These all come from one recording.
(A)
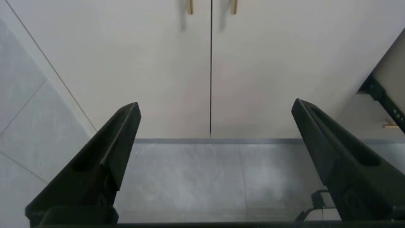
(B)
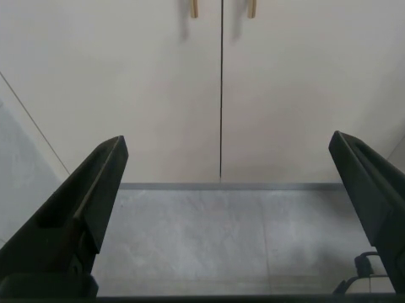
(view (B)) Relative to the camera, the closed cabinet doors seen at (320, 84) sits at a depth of 48.9cm.
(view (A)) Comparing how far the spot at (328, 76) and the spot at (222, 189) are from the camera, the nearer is the spot at (328, 76).
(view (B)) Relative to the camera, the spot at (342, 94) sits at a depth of 50.5cm.
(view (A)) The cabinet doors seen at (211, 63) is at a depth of 48.7cm.
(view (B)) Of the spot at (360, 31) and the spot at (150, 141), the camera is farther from the spot at (150, 141).
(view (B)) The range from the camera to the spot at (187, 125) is 56.4cm.
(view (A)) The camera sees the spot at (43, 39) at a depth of 43.0cm.
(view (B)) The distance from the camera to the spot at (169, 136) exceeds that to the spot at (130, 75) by 11.3cm.
